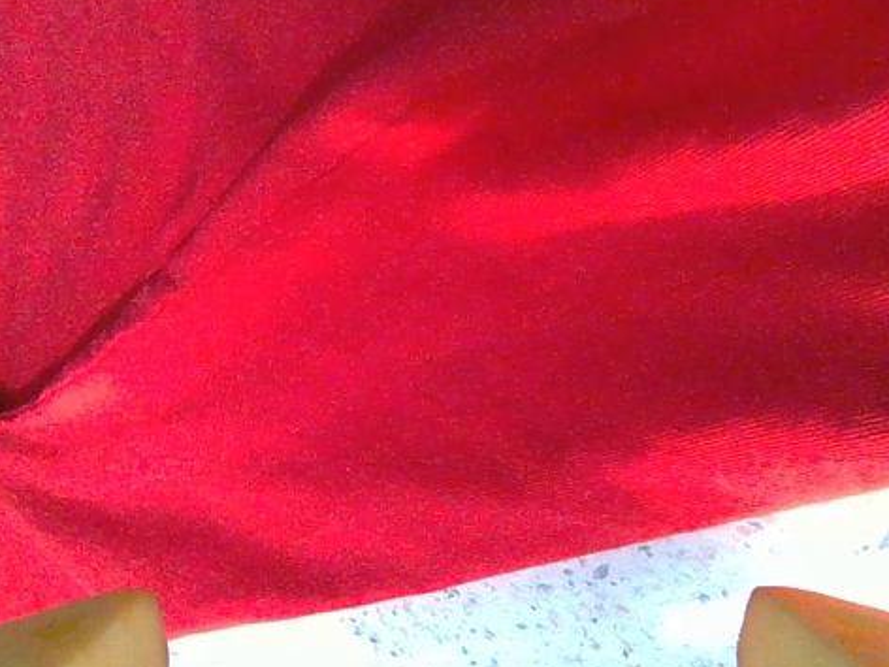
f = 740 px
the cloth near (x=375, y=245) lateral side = left
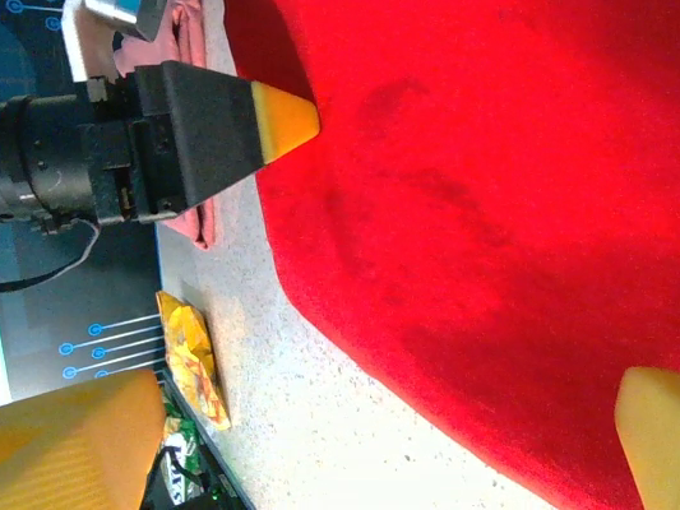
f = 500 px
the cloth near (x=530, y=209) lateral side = right
